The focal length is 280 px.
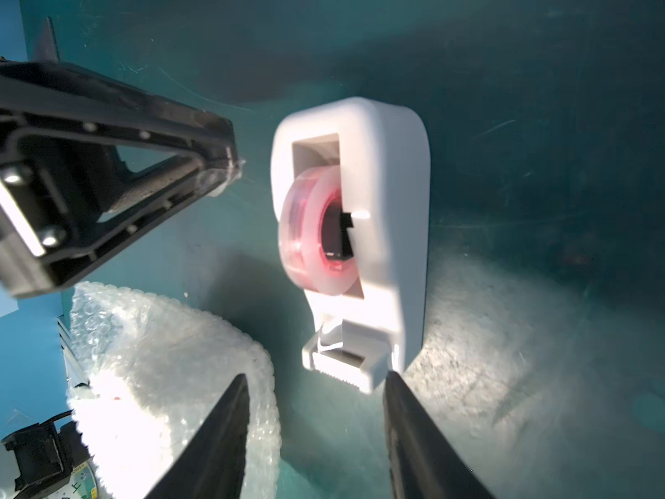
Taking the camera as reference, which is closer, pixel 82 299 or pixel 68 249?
pixel 68 249

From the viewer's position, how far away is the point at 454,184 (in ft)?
0.432

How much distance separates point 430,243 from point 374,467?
13.8cm

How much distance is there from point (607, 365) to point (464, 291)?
0.170 feet

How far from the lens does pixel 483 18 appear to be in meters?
0.116

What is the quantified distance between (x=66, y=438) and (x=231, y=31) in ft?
1.877

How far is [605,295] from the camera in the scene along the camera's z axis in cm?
11.3

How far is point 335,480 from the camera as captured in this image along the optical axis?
0.200 m

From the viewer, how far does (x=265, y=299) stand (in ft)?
0.683

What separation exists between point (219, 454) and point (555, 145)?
0.146 metres

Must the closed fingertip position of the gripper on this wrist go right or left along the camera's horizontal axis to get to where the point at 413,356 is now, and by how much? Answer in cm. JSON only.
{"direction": "right", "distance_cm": 4.7}

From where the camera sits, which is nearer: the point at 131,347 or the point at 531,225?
the point at 531,225

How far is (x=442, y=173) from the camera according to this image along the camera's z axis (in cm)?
13.3

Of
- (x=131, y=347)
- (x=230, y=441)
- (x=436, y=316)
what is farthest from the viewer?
(x=131, y=347)

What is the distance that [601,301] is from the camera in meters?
0.114

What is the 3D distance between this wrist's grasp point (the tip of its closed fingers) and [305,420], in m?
0.131

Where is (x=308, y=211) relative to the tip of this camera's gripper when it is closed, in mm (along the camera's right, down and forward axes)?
(-1, -61, 8)

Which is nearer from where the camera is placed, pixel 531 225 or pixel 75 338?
pixel 531 225

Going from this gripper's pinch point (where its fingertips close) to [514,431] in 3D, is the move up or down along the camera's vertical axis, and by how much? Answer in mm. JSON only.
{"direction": "down", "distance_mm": 29}

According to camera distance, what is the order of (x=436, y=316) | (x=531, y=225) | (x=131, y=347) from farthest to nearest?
1. (x=131, y=347)
2. (x=436, y=316)
3. (x=531, y=225)

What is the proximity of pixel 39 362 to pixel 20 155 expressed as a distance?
0.837 meters

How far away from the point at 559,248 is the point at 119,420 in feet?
0.816

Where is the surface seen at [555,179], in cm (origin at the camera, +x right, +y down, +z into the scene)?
(8.4, -2.5, 11.4)

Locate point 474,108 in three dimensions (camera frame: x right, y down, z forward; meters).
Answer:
(0.059, -0.056, 0.123)

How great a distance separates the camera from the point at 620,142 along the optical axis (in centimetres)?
10.4

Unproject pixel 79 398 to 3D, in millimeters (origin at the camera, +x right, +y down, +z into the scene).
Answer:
(-185, 101, 190)

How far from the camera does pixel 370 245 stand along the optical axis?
0.110 meters
